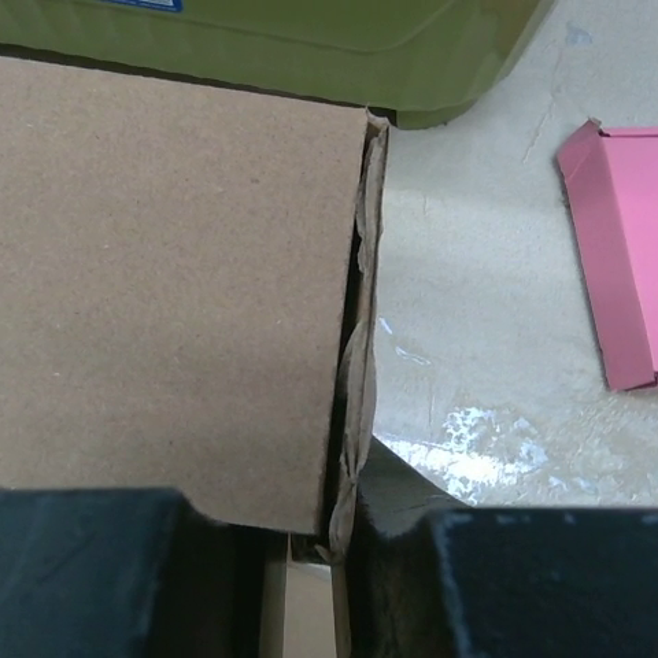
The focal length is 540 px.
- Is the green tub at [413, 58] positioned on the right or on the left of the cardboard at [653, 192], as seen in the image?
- Left.
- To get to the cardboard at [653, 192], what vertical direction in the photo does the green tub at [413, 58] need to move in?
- Down.
